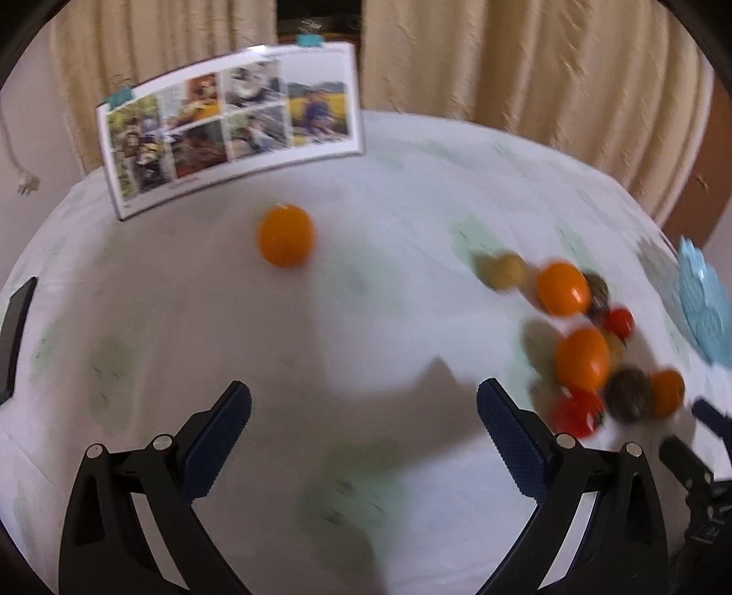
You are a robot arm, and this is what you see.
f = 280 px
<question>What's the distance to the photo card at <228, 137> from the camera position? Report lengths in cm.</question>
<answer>23.1 cm</answer>
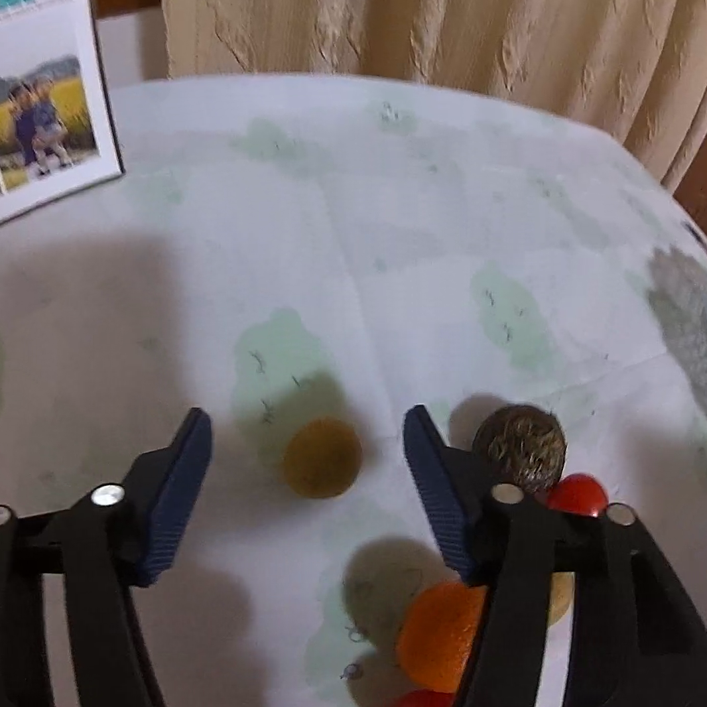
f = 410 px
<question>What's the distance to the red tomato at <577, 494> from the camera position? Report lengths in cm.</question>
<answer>11.7 cm</answer>
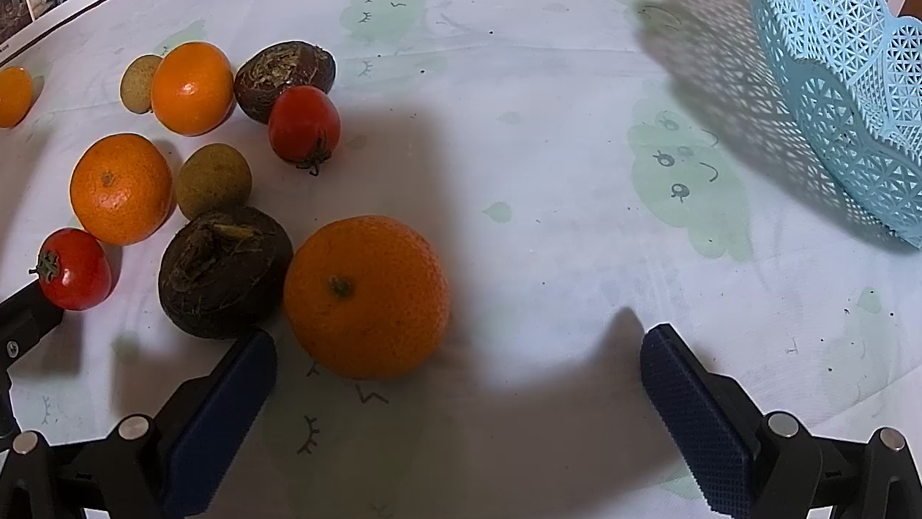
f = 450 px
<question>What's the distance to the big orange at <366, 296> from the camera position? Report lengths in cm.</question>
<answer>9.1 cm</answer>
